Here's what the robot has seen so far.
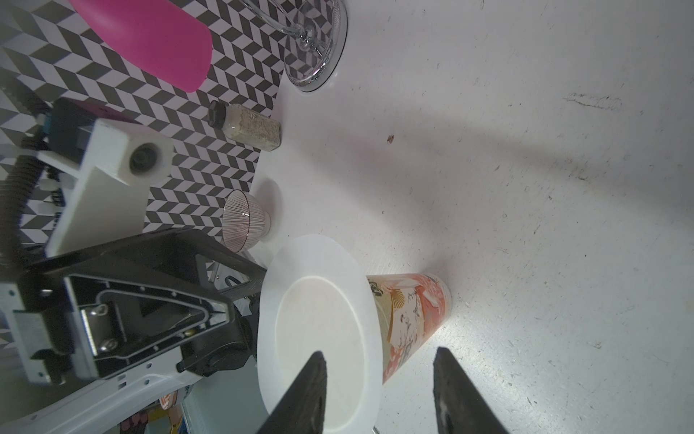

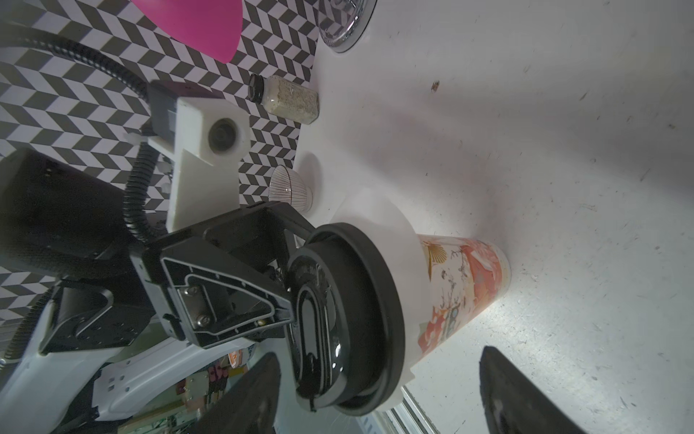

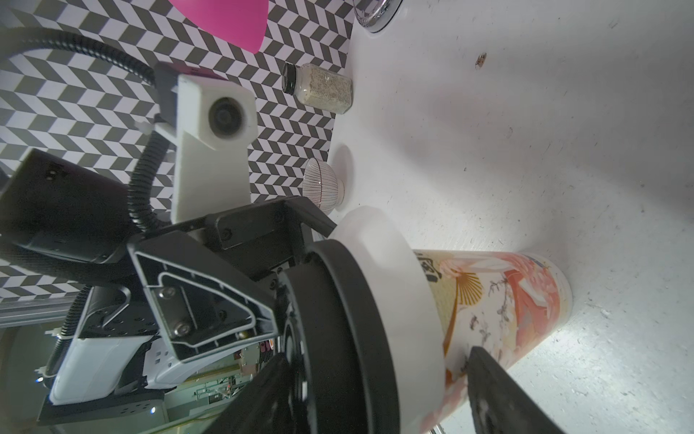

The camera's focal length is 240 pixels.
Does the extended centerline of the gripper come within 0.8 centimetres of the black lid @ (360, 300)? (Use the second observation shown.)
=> No.
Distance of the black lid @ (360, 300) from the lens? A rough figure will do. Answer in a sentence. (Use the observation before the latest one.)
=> Relative to the camera, the black lid @ (360, 300) sits at a depth of 10 centimetres.
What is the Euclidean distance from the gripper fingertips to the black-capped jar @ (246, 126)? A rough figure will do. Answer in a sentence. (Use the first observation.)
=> The distance from the fingertips to the black-capped jar @ (246, 126) is 43 centimetres.
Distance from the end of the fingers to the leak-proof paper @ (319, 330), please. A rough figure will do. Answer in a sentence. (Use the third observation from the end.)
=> The distance separating the leak-proof paper @ (319, 330) from the fingertips is 5 centimetres.
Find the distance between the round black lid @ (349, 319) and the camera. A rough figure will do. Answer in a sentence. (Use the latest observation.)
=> From the look of it, the round black lid @ (349, 319) is 7 centimetres from the camera.
